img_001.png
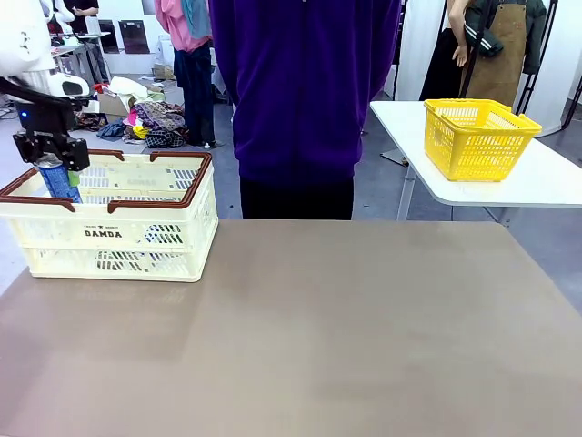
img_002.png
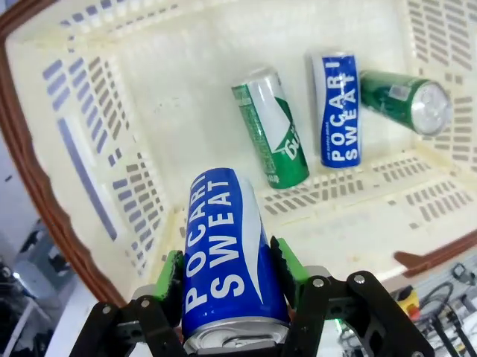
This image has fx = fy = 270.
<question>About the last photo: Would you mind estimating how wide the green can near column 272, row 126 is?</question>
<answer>~50 millimeters</answer>
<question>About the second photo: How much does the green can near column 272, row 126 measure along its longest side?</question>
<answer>~130 millimeters</answer>
